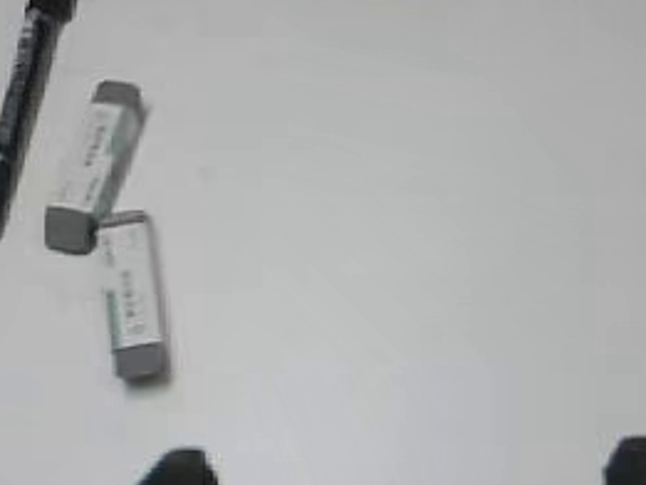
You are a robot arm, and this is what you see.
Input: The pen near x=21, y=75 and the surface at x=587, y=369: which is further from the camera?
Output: pen near x=21, y=75
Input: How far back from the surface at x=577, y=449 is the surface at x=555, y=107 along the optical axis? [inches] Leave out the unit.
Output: 2.6
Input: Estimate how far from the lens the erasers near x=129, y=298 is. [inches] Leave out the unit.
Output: 14.7
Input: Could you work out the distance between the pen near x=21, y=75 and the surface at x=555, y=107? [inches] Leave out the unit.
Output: 7.1
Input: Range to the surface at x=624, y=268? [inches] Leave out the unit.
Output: 14.7
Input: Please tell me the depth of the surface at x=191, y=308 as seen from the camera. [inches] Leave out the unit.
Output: 15.0
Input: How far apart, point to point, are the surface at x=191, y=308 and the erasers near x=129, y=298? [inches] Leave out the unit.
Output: 0.8
